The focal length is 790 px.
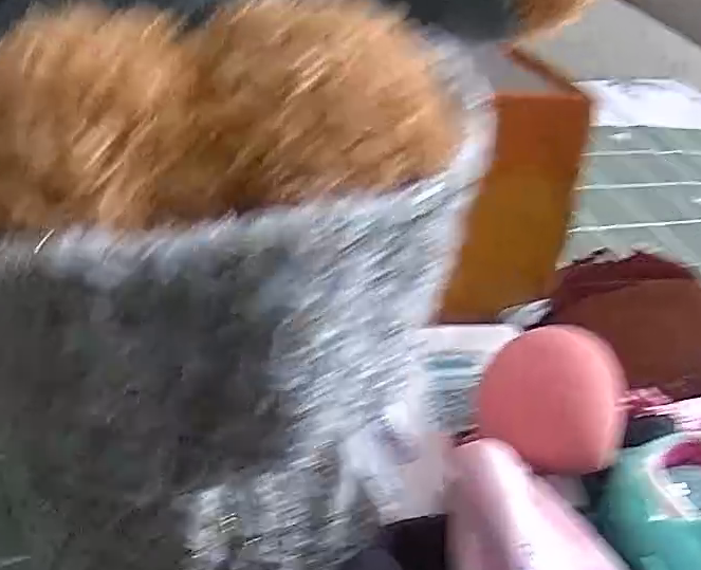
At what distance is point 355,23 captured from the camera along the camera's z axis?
128 millimetres

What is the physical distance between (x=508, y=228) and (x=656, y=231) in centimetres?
19.0

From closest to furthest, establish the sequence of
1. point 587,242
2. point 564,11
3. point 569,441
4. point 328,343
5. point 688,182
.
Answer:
point 328,343
point 564,11
point 569,441
point 587,242
point 688,182

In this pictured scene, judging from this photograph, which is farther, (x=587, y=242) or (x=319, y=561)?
(x=587, y=242)

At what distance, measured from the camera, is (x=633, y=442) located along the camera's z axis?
27.3 centimetres

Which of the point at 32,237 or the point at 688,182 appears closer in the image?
the point at 32,237

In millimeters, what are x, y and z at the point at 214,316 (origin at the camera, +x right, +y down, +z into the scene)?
(-21, 5, 119)

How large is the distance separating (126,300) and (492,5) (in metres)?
0.125

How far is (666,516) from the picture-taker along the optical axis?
0.773 ft

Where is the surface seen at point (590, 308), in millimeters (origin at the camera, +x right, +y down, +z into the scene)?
(111, 9, 356)

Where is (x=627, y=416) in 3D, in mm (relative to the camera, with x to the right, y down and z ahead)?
(104, 47, 279)

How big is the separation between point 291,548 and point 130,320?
106 mm

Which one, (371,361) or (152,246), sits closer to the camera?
(152,246)

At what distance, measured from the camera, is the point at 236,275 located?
11.5 centimetres

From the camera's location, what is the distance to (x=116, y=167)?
10.9cm

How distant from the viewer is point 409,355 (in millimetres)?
175

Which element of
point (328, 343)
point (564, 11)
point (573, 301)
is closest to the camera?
point (328, 343)

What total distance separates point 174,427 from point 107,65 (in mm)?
64

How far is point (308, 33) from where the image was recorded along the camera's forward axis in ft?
0.404

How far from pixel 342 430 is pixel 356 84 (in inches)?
2.96

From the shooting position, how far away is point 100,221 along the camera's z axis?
10.9 cm

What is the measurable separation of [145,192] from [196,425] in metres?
0.046

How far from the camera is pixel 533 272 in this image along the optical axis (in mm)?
350
